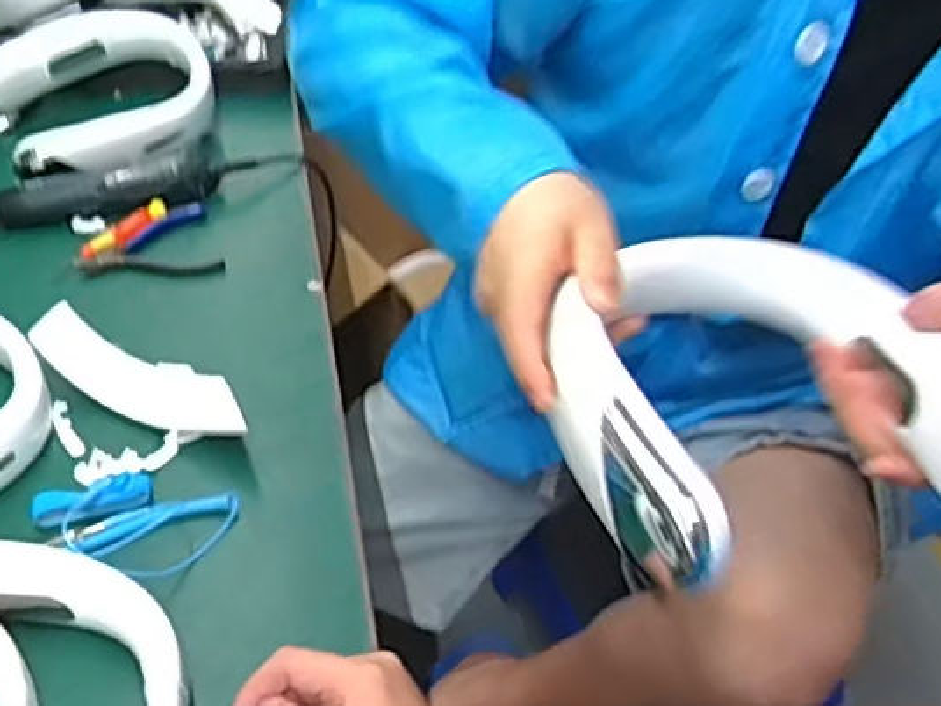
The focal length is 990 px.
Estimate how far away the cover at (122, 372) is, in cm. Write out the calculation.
Opposite edges: (29, 329), (247, 432)
Actual span ≈ 17.2 cm
Span in pixels = √((247 - 29)² + (432 - 329)²) = 241 px
Depth = focal length × actual span / span in pixels = 990 × 17.2 / 241 = 70.7 cm
